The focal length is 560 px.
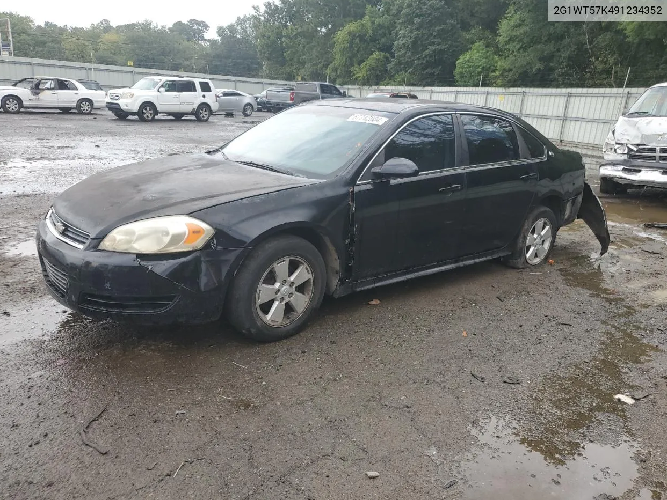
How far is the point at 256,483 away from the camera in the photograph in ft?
8.34

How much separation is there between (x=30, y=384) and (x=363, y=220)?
2417 mm

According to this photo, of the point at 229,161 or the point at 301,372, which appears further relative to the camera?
the point at 229,161

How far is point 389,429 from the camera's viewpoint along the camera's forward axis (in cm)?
301

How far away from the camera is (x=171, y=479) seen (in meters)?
2.53

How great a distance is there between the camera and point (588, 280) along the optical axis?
5736 mm

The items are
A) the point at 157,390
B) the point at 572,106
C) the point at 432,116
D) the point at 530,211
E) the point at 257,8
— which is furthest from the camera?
the point at 257,8

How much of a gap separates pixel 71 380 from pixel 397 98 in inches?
144

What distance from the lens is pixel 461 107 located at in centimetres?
510

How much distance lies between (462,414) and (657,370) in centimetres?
167

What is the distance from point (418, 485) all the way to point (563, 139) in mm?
22108

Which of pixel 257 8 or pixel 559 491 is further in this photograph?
pixel 257 8

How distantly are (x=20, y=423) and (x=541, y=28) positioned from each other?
38684mm

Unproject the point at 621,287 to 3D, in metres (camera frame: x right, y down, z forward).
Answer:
(2.85, 0.38, 5.56)

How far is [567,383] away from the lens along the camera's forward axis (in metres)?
3.65

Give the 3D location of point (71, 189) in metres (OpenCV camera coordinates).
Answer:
(-1.98, -0.46, 4.20)

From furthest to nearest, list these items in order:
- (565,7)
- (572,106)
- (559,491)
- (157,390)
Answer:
(565,7) > (572,106) > (157,390) > (559,491)

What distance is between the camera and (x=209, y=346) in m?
3.79

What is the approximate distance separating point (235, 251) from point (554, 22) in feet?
120

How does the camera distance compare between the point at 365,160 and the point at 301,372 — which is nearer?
the point at 301,372

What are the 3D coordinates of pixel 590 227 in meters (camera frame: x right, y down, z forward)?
(3.02, -0.26, 6.60)

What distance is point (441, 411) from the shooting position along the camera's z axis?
3.21 meters

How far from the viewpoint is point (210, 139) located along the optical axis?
1730 cm
